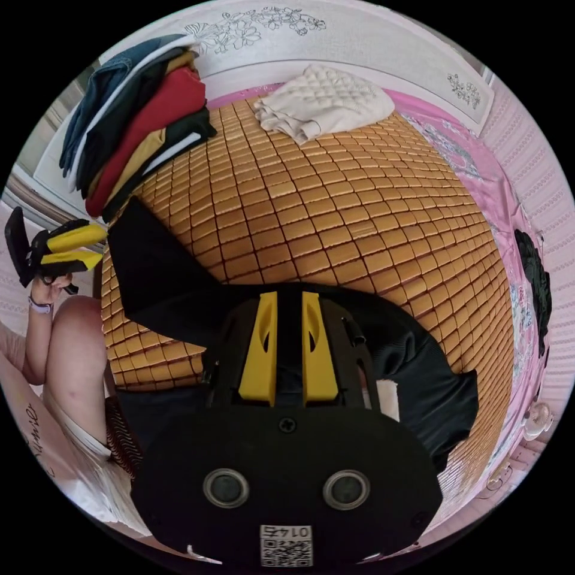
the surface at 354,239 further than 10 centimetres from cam Yep
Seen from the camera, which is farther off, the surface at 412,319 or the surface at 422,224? The surface at 422,224
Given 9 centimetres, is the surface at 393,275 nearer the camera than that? Nope
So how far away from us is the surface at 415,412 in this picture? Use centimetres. 16.7 centimetres
